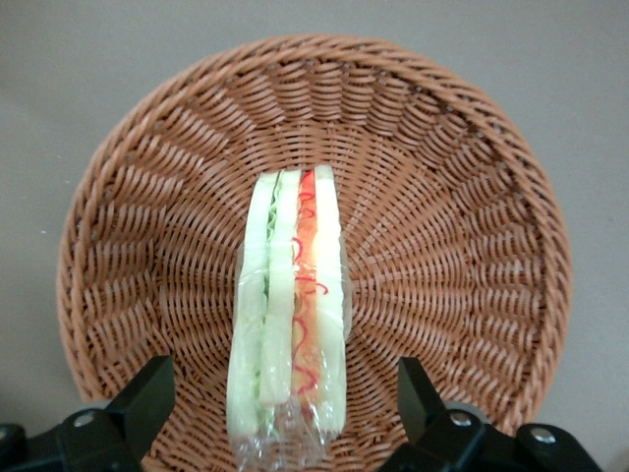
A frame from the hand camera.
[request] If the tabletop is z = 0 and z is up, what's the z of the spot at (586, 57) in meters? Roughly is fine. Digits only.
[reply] 0.00
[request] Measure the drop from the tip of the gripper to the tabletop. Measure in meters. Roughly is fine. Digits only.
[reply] 0.11
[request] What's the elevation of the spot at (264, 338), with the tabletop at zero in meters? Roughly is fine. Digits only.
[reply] 0.11
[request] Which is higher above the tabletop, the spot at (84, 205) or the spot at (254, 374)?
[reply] spot at (254, 374)
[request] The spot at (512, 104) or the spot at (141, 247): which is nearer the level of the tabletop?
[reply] spot at (512, 104)
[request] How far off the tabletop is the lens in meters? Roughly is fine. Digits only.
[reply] 0.27
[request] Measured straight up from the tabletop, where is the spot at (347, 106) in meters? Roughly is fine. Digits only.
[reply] 0.03
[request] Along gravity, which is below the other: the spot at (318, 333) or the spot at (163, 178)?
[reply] spot at (163, 178)
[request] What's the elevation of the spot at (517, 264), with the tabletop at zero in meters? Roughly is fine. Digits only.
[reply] 0.04
